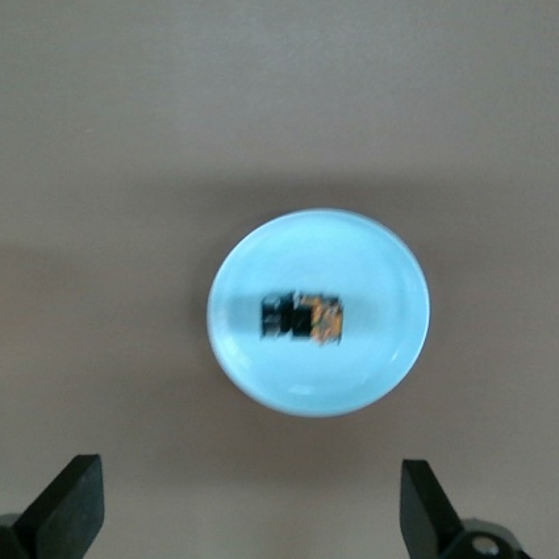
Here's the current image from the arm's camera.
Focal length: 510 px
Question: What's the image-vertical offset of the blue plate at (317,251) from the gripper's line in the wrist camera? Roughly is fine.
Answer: Approximately 2 in up.

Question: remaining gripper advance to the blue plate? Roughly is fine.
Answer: 11 in along the approach axis.

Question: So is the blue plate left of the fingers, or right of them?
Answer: Confirmed: right.

